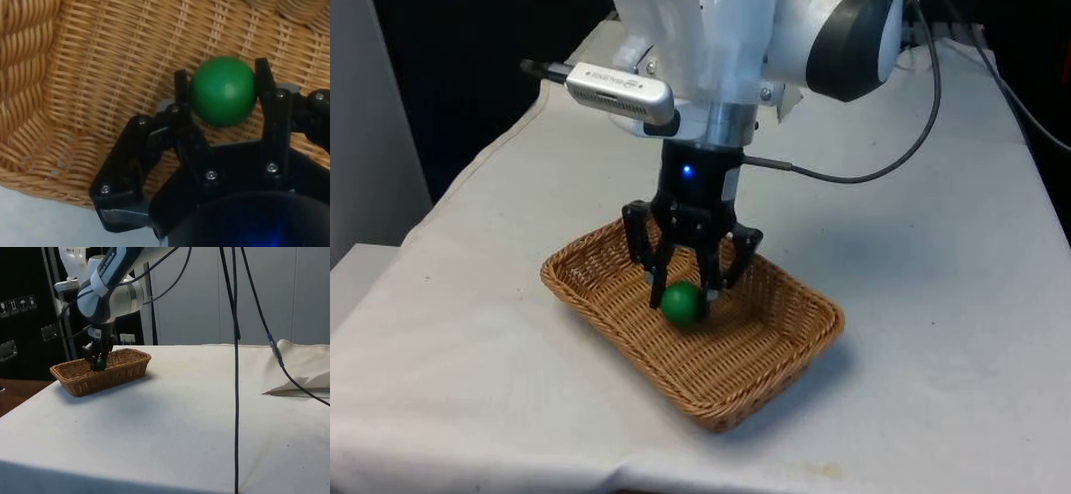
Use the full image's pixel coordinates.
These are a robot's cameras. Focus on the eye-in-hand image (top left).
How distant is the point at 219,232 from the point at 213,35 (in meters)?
0.194

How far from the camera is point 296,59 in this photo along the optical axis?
290 millimetres

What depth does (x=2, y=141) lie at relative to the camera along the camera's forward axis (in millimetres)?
265

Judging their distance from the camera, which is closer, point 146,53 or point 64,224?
point 146,53

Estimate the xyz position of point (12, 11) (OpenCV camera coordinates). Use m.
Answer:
(-0.085, -0.062, 0.232)

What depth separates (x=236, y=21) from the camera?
0.281 meters

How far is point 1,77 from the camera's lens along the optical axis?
24.7cm

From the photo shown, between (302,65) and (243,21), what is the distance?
0.055 metres

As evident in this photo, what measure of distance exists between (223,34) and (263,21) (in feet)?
0.094

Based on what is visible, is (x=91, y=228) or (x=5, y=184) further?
(x=91, y=228)

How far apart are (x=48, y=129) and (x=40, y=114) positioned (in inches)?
0.50

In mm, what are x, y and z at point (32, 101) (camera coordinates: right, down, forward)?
(-91, -15, 284)

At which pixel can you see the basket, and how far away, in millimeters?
(20, 105), 271 millimeters

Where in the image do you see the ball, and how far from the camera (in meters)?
(223, 91), 0.213 meters

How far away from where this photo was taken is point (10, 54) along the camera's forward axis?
0.246 metres

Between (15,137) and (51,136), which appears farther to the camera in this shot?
(51,136)

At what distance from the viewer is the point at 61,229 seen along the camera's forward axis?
34.8cm

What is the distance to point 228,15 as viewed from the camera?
0.280 metres

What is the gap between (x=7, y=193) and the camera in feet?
1.100
